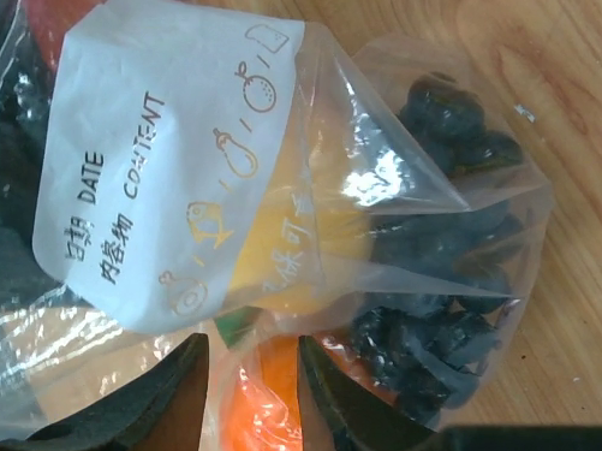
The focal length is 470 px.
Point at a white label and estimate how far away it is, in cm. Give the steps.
Location: (172, 102)
Edge pixels: (47, 147), (266, 184)
Size in pixels = sqrt((266 - 47)^2 + (184 - 147)^2) = 222 px
True size ≈ 5.6 cm
Depth = focal length * true size / size in pixels = 470 * 5.6 / 222 = 11.9 cm
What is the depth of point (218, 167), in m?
0.113
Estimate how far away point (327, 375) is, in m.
0.107
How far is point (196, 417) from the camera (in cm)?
12.5
